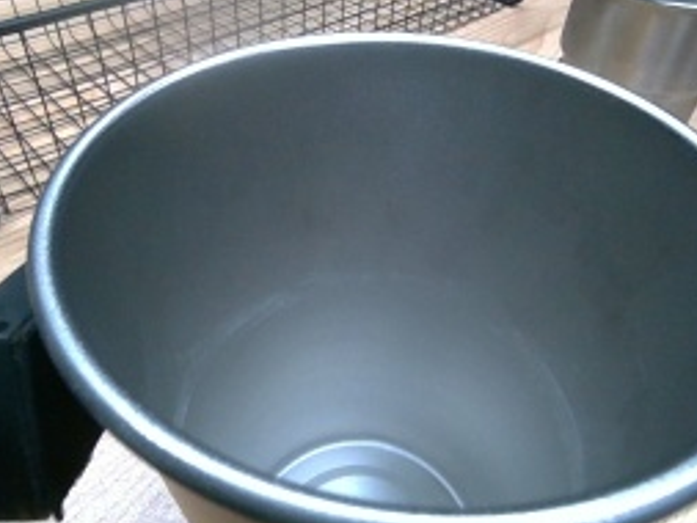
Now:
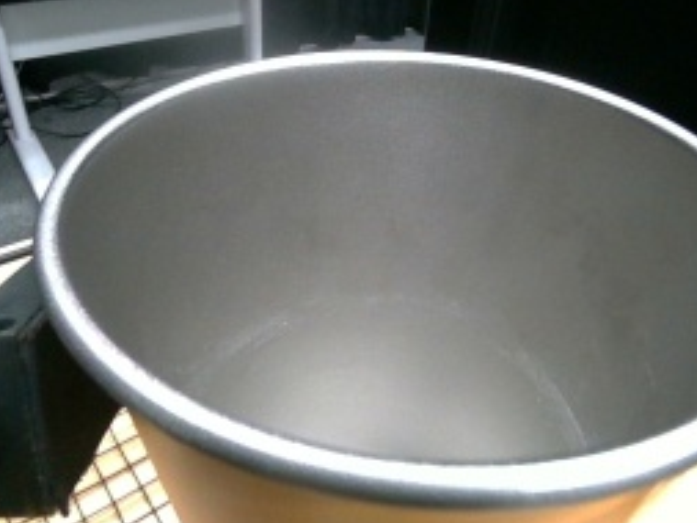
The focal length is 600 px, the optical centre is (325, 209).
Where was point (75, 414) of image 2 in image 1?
on the gripper
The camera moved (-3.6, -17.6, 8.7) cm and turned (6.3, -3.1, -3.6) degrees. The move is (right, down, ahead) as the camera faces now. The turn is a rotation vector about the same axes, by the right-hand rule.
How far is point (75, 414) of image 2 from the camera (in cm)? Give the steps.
In image 1: it moves with the camera, so can't triangulate
Depth by eye ~ 7.6 cm
